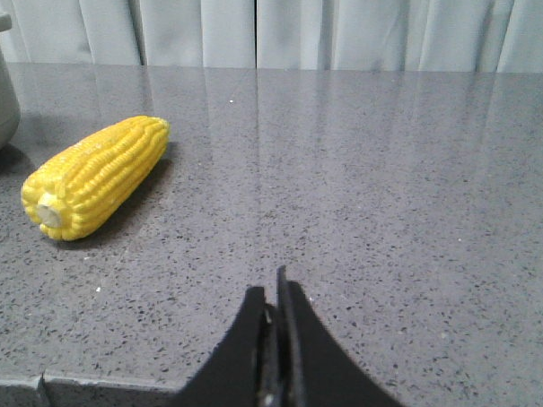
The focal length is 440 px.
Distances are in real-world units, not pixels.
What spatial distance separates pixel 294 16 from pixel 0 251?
58.7cm

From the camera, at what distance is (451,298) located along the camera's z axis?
241 millimetres

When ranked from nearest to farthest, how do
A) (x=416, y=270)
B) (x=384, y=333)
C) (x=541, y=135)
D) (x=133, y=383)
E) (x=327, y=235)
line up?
(x=133, y=383) < (x=384, y=333) < (x=416, y=270) < (x=327, y=235) < (x=541, y=135)

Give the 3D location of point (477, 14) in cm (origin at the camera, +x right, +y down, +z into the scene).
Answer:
(31.7, -29.0, 68.5)

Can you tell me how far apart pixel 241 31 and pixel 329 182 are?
0.462m

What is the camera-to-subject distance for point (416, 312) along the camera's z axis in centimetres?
23.1

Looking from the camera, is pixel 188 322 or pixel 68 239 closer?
pixel 188 322

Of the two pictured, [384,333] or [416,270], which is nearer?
[384,333]

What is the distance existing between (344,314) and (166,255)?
11.4 cm

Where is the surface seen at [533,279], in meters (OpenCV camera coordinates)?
(0.149, 0.043, 0.256)

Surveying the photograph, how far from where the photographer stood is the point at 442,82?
665 millimetres

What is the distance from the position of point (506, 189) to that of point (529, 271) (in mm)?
111

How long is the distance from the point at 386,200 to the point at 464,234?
6.2cm

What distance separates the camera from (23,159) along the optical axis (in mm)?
402

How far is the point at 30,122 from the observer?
0.495 m

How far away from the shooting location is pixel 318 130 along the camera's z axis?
0.476 metres

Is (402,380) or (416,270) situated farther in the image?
(416,270)

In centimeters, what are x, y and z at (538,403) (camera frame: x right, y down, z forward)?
(10.9, 8.2, 18.4)

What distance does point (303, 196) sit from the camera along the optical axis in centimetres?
34.0

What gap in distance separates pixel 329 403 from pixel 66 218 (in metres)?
0.237

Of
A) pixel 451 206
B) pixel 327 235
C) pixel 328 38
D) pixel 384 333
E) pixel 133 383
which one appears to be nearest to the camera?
pixel 133 383

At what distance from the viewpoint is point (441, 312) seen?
0.231 metres

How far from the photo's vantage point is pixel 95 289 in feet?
0.806
